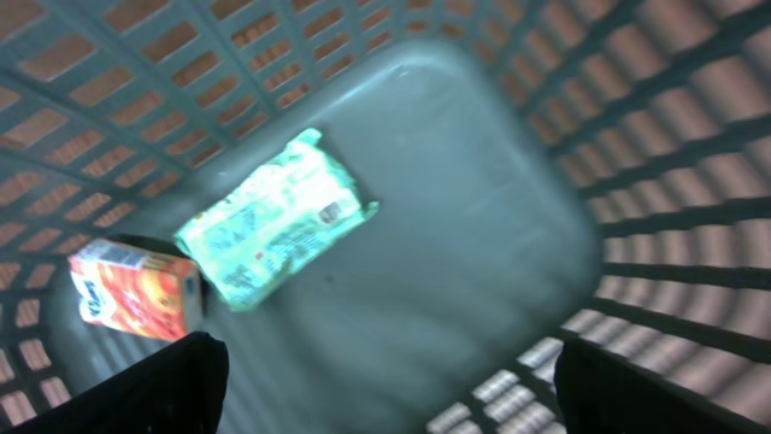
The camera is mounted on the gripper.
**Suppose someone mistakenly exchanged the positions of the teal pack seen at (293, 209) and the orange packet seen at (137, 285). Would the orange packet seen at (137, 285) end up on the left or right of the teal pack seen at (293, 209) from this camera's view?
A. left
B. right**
B.

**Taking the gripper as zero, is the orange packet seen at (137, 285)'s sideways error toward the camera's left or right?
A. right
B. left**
B.

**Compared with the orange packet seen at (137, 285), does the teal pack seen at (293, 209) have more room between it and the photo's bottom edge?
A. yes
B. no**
A.

